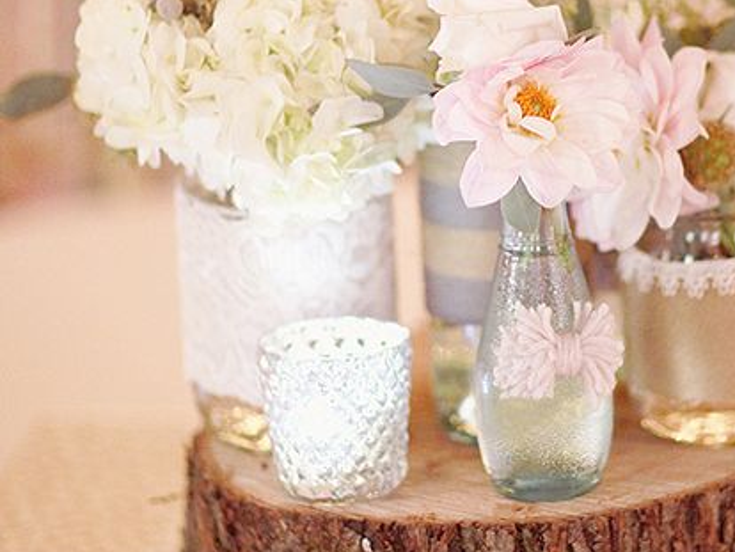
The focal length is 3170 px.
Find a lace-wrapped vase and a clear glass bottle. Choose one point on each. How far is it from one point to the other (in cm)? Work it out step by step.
Lace-wrapped vase: at (714, 320), depth ≈ 150.3 cm
Clear glass bottle: at (563, 417), depth ≈ 144.0 cm
Difference in the image plane ≈ 8.3 cm
Depth difference = 150.3 − 144.0 = 6.3 cm
Distance = √(difference in the image plane² + depth difference²) = √(8.3² + 6.3²) = 10.4 cm
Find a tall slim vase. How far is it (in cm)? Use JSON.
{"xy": [441, 169], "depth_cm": 152.2}
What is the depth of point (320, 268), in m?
1.517
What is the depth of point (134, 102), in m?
1.449
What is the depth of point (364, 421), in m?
1.449
